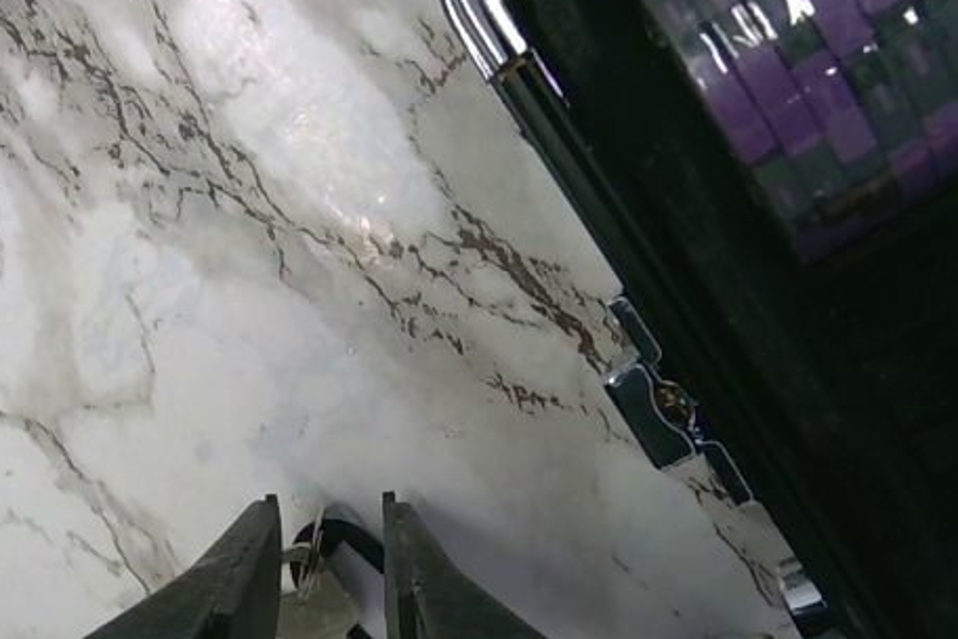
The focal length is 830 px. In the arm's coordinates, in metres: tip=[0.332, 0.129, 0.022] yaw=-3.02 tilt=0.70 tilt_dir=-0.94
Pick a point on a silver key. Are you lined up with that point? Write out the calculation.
Silver key: at (320, 614)
Where the gripper would land if lowered vertically: (348, 503)
Gap right in the picture ≈ -0.006 m
Gap up in the picture ≈ -0.023 m
Picture right, in the arm's axes = (cos(yaw), sin(yaw)) = (cos(-3.02), sin(-3.02)) = (-0.993, -0.121)
Picture up, in the arm's axes = (-sin(yaw), cos(yaw)) = (0.121, -0.993)
Move = gap right × picture right + gap up × picture up = -0.006 × (-0.993, -0.121) + (-0.023) × (0.121, -0.993) = (0.003, 0.024) m
New position = tip + move = (0.332, 0.129) + (0.003, 0.024) = (0.335, 0.153) m
Length of the move = √(0.003² + 0.024²) = 0.024 m
Lined up (within 0.02 m)? 0.024 ≥ 0.02, so no
